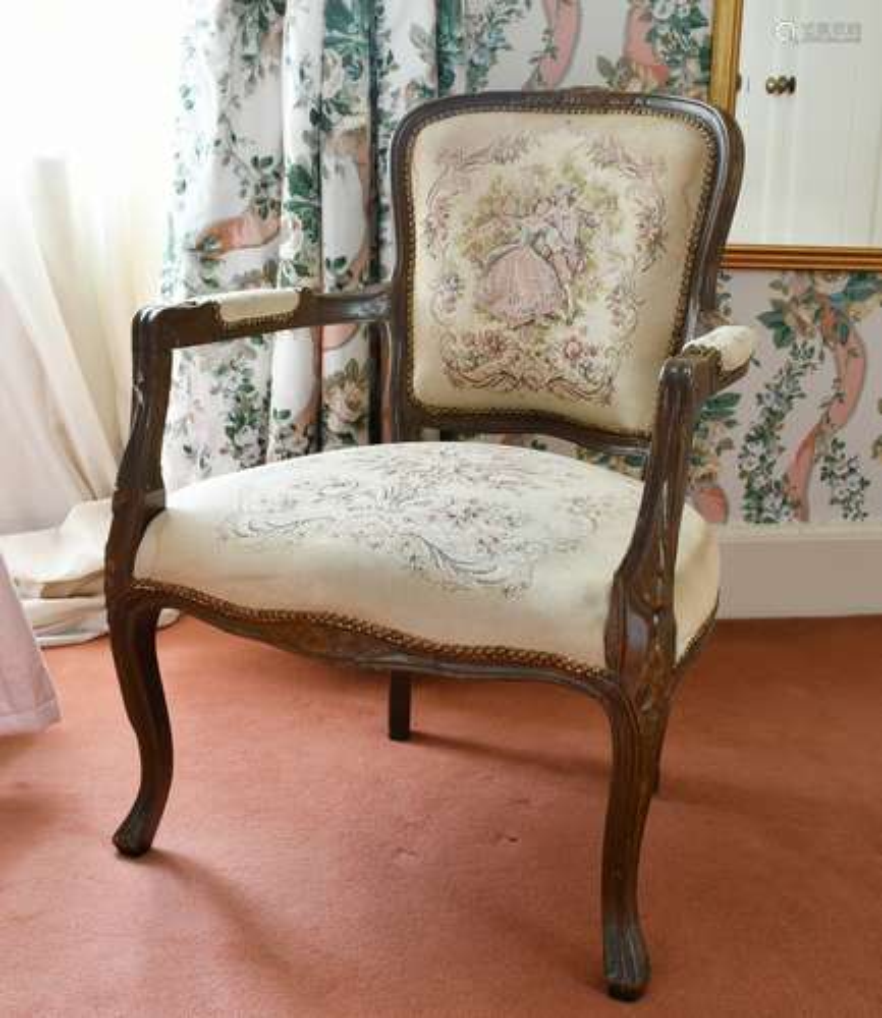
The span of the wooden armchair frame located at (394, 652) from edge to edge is 2.2 ft.
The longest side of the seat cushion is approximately 1.9 ft.
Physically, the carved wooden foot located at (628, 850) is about 1.0 ft in length.
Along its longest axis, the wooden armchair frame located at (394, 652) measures 3.2 ft.
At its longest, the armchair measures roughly 3.3 ft.
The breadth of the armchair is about 2.2 ft.
